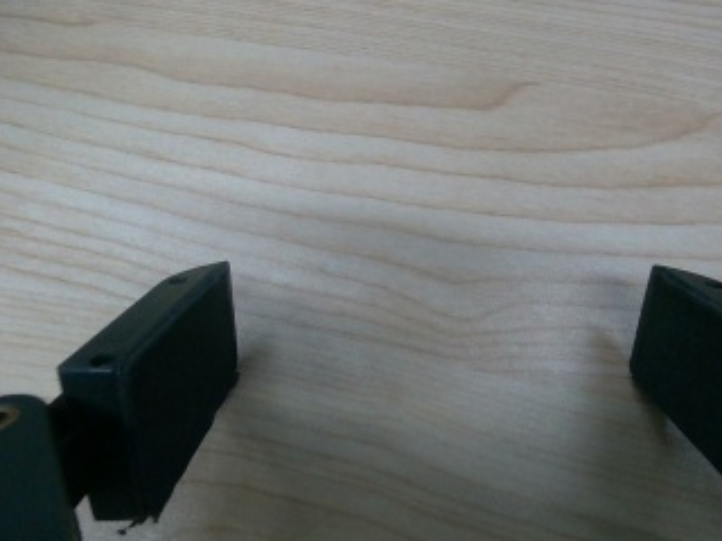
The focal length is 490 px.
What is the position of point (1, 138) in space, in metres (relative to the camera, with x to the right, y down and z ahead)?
(-0.097, -0.036, 0.137)

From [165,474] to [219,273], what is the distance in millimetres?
33

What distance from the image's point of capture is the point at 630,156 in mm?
124

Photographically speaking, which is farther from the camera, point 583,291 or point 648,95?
point 648,95

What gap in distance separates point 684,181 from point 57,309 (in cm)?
15.3

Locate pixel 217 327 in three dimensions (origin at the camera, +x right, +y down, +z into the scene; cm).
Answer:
(-2.4, 1.0, 8.4)

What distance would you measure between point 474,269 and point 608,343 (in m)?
0.03

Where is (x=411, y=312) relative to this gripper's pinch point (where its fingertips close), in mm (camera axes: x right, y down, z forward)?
(-3, 3, -4)

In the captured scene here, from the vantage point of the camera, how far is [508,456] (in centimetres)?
9.3

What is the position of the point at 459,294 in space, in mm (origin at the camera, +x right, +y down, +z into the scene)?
(22, 5, 109)

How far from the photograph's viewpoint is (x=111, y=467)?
0.06 m

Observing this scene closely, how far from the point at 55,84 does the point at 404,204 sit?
4.29 inches

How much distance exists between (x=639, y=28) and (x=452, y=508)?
14.8cm

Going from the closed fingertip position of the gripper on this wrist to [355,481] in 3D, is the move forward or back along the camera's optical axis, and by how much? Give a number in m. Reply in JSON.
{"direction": "back", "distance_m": 0.019}

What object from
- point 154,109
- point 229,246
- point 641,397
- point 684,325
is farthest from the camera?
point 154,109

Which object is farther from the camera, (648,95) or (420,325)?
(648,95)

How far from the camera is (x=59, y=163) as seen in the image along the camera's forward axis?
13.2cm

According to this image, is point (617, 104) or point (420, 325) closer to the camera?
point (420, 325)

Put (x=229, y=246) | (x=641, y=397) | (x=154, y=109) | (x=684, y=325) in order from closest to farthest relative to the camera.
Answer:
(x=684, y=325) → (x=641, y=397) → (x=229, y=246) → (x=154, y=109)

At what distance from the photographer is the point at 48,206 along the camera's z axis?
0.13m

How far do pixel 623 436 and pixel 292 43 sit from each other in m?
0.14

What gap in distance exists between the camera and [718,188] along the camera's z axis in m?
0.12

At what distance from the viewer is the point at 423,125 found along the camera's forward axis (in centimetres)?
13.2

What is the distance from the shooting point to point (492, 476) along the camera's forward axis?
3.62 inches

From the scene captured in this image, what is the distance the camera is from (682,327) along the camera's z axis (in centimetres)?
7.6

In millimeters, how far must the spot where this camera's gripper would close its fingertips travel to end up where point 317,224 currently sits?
31

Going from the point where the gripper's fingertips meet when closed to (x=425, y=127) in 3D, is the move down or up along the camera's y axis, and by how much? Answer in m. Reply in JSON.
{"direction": "up", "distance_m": 0.045}
